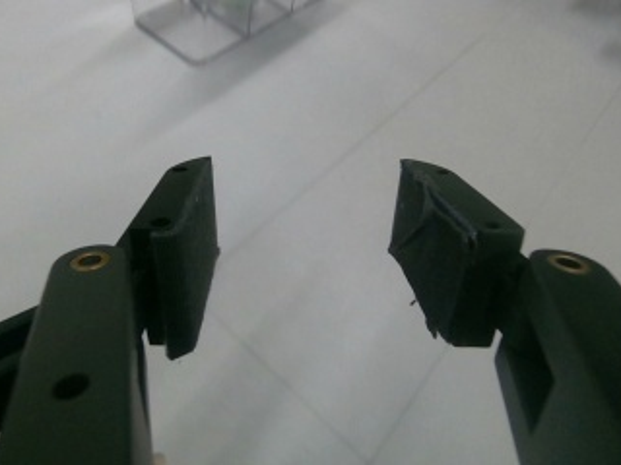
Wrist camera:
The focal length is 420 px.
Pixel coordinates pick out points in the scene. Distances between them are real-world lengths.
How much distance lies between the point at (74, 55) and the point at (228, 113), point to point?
I get 9.5 centimetres.

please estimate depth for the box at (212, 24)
The depth is 25.5 centimetres.

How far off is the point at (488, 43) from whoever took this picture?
The camera is 29.7 centimetres from the point at (488, 43).

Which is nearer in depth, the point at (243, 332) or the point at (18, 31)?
Going with the point at (243, 332).

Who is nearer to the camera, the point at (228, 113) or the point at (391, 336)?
That would be the point at (391, 336).

